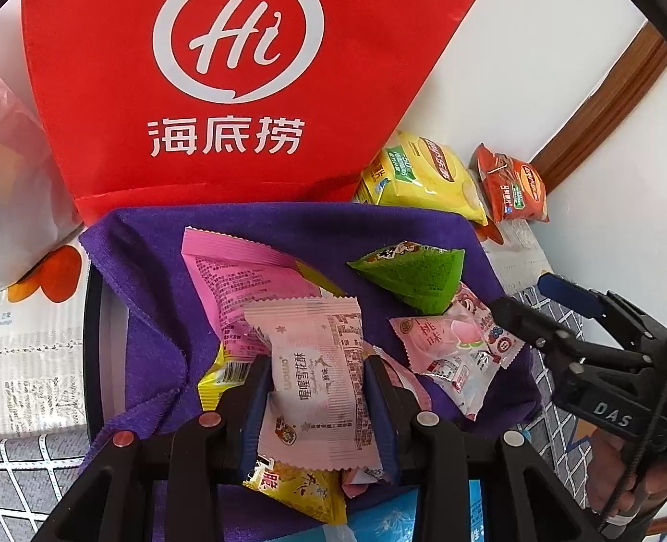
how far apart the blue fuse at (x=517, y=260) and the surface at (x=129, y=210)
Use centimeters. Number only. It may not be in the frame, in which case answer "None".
None

